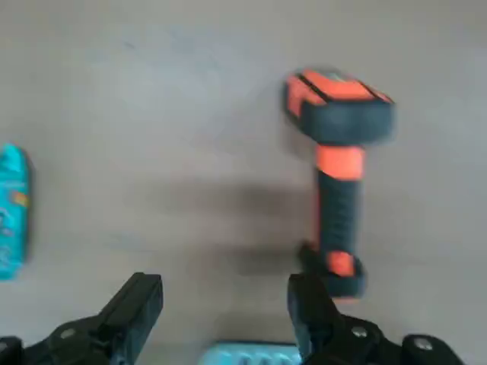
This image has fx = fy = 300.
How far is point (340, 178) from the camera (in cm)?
22.4
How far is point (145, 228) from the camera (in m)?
0.294
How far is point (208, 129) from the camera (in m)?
0.282
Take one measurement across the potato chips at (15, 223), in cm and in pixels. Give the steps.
Real size ≈ 13.0 cm
Endpoints: (15, 146), (15, 276)
Size in pixels = 276 - 146 = 130 px
